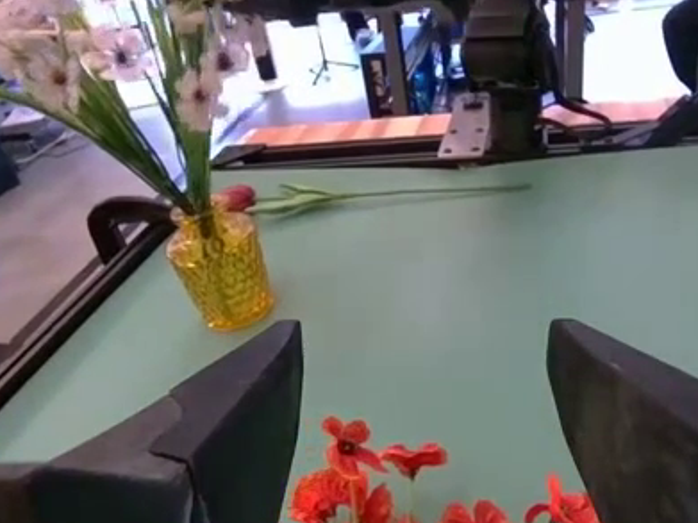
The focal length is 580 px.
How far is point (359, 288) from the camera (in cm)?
48.6
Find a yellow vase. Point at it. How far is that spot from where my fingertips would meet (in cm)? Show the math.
Where the fingertips would meet: at (425, 349), depth ≈ 11.0 cm
Yellow vase: at (220, 270), depth ≈ 44.3 cm
Ahead = object depth - fingertip depth = 44.3 - 11.0 = 33.3 cm
Right of the fingertips ≈ -12.6 cm
Down from the fingertips ≈ -0.2 cm
Total distance = √(ahead² + right² + down²) = √(33.3² + (-12.6)² + (-0.2)²) = 35.6 cm
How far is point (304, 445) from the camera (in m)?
0.359
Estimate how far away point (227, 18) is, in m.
0.340
